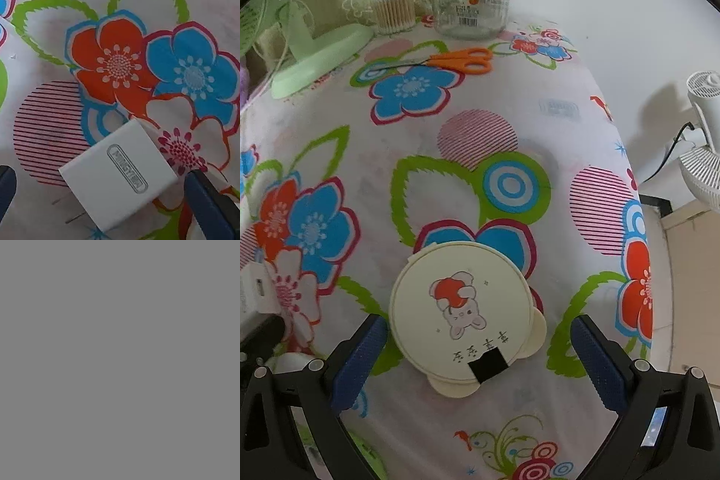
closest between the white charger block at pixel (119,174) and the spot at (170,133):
The white charger block at pixel (119,174)
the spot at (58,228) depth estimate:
4.7 in
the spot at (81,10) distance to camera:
5.7 in
